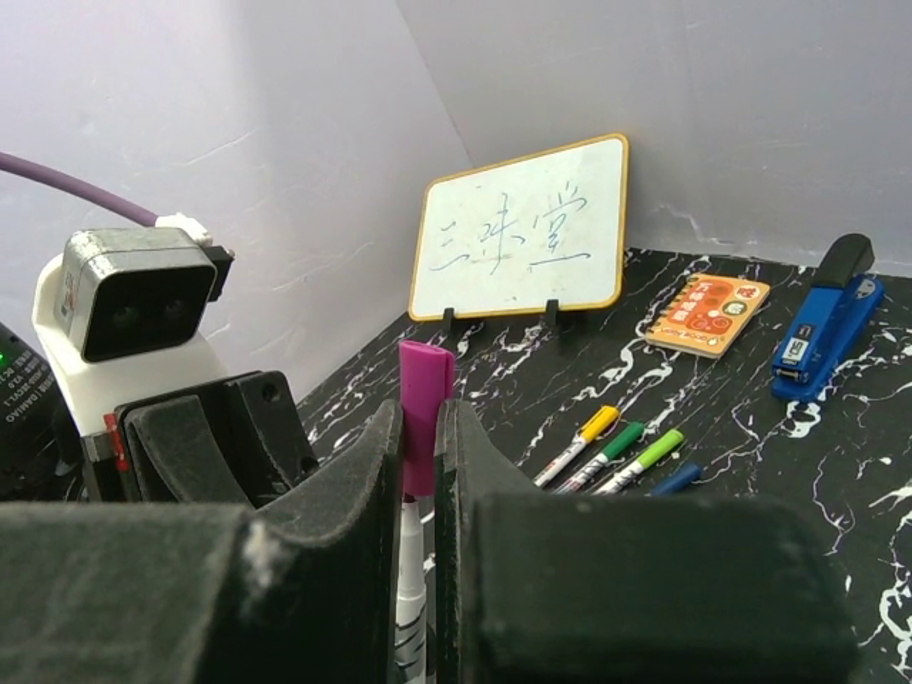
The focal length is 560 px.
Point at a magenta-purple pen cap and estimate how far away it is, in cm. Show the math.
Pixel: (425, 364)
Edges: (426, 345), (426, 495)
Size in the image = 495 - 345 = 150 px
Physical size ~ 4.1 cm
Distance from the camera = focal length * physical size / size in the image = 560 * 4.1 / 150 = 15.3 cm
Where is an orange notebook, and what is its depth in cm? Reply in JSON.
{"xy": [714, 307], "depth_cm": 54.4}
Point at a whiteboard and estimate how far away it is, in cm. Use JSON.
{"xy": [520, 234], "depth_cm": 69.3}
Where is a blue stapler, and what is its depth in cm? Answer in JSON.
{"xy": [844, 298], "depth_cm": 44.3}
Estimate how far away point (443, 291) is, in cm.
74.1
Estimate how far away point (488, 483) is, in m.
0.087
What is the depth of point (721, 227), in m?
0.622
